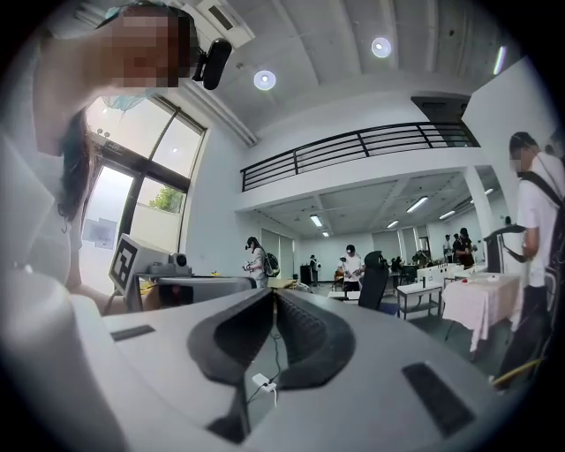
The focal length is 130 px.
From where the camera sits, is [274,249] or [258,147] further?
[274,249]

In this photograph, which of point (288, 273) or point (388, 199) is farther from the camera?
point (288, 273)

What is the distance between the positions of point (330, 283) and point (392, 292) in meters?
2.30

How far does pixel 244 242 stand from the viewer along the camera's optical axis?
3.18 metres

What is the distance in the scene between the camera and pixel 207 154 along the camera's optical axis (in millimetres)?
2456

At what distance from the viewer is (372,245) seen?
4.46m

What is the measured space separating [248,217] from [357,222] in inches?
154.41

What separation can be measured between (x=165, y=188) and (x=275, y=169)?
2315 mm

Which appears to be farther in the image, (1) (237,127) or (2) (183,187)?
(1) (237,127)

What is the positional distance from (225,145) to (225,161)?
50.6cm

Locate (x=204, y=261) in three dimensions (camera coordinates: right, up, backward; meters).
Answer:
(-1.313, -0.647, -2.133)

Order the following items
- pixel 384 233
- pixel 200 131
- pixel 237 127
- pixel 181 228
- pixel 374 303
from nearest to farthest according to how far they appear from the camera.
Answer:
pixel 374 303 < pixel 181 228 < pixel 200 131 < pixel 237 127 < pixel 384 233

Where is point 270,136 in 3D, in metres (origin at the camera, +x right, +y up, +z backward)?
(-0.230, 2.480, -3.314)

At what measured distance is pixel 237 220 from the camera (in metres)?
3.05

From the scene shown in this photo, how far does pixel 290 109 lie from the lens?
9.785ft

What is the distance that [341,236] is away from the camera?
16.395 feet

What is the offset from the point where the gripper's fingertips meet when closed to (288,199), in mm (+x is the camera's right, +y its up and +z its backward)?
(190, 546, -2463)

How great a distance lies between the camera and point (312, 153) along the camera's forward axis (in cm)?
261.7

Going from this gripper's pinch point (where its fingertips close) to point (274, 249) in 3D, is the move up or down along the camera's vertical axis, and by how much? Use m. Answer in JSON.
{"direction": "down", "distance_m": 0.812}

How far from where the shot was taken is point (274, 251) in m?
4.67

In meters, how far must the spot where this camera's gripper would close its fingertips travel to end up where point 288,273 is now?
5.50

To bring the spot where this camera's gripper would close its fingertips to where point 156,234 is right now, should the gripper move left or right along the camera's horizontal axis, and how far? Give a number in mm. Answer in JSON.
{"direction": "left", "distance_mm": 2013}

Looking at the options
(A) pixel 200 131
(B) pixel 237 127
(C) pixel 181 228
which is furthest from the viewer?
(B) pixel 237 127

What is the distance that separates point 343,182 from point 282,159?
5.253 ft

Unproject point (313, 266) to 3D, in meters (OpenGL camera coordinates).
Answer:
(1.380, -1.621, -5.036)

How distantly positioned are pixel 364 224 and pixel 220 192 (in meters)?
5.05

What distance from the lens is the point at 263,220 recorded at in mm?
4077
